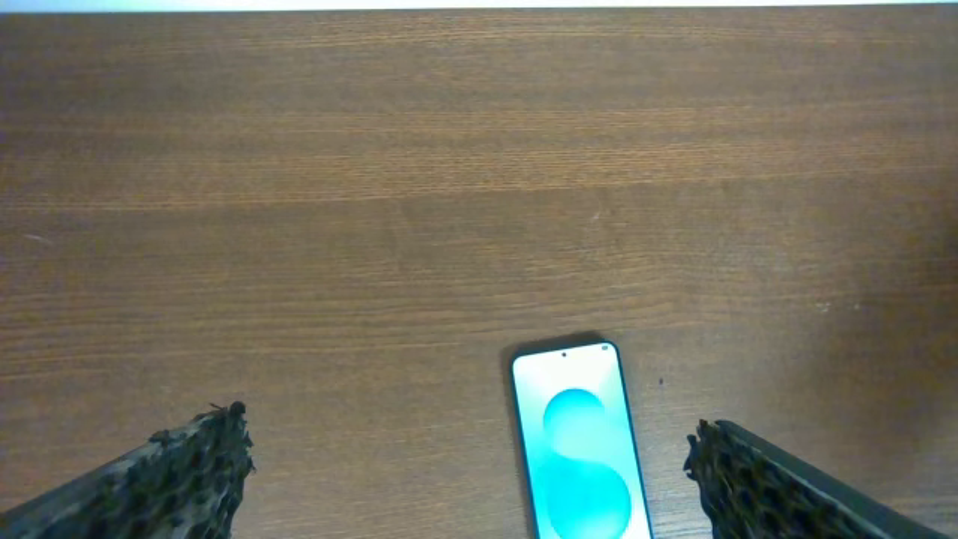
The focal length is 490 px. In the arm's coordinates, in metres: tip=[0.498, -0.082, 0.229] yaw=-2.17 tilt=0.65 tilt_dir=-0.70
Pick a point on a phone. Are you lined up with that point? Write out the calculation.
Phone: at (580, 451)
Where the gripper would land if lowered vertically: (449, 387)
Gap right in the picture ≈ 0.086 m
Gap up in the picture ≈ -0.041 m
Picture right, in the arm's axes = (cos(yaw), sin(yaw)) = (cos(-2.17), sin(-2.17)) = (-0.564, -0.826)
Picture up, in the arm's axes = (-sin(yaw), cos(yaw)) = (0.826, -0.564)
Move = gap right × picture right + gap up × picture up = 0.086 × (-0.564, -0.826) + (-0.041) × (0.826, -0.564) = (-0.082, -0.048) m
Target = tip + move = (0.498, -0.082) + (-0.082, -0.048) = (0.416, -0.130) m
Length of the move = √((-0.082)² + (-0.048)²) = 0.095 m
Lined up (within 0.02 m)? 0.095 ≥ 0.02, so no
